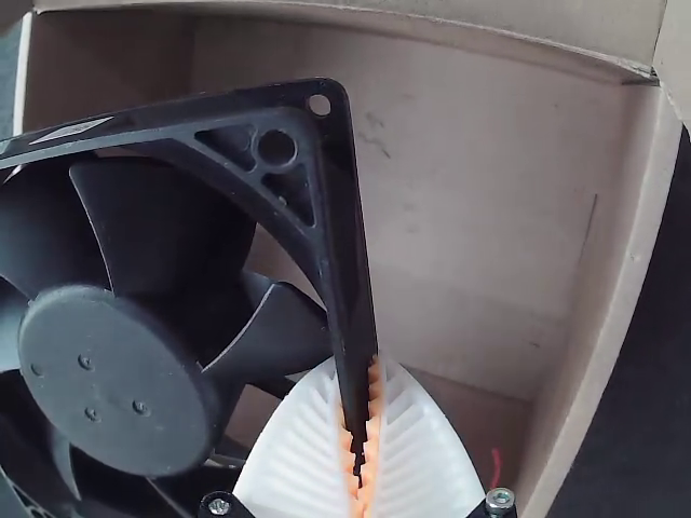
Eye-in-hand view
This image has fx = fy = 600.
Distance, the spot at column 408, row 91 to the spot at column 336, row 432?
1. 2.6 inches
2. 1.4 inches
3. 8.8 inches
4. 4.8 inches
4
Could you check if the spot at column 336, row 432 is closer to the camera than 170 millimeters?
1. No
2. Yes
2
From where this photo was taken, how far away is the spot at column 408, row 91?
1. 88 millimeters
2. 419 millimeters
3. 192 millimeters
3
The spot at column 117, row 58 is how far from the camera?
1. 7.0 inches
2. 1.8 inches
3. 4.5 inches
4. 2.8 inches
1
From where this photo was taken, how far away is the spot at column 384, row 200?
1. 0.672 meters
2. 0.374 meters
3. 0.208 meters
3
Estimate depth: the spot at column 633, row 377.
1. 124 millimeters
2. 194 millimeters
2
